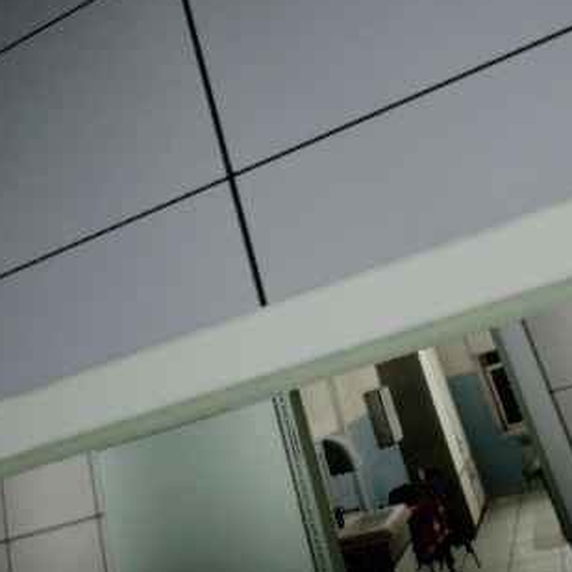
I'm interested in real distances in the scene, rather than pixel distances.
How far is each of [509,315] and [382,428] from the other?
6317 mm

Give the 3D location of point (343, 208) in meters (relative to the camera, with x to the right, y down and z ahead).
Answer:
(0.09, -0.13, 0.92)

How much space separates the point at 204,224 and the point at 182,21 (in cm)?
40

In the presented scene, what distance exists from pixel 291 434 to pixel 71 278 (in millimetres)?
3399

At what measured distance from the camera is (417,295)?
86cm

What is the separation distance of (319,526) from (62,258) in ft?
11.8

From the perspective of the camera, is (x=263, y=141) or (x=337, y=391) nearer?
(x=263, y=141)

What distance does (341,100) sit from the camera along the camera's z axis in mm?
929

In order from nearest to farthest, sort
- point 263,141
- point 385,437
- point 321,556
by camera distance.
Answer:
point 263,141, point 321,556, point 385,437

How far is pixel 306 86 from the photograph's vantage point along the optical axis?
37.6 inches

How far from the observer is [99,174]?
1.12 meters

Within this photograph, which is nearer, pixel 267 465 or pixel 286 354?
pixel 286 354

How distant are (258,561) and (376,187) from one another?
12.9 ft

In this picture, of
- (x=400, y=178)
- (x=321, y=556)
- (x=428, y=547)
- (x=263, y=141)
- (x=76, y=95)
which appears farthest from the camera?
(x=428, y=547)

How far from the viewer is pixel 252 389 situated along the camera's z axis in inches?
38.8

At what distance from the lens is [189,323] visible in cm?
103

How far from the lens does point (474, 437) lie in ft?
28.5

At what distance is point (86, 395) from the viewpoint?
109 centimetres

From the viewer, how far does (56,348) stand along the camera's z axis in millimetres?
1140

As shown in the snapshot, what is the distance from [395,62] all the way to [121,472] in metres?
4.36

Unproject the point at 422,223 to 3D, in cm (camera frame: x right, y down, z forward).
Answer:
(20, -10, 87)

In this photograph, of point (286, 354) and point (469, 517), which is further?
point (469, 517)

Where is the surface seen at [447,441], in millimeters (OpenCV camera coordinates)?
(1898, 1733, 7326)
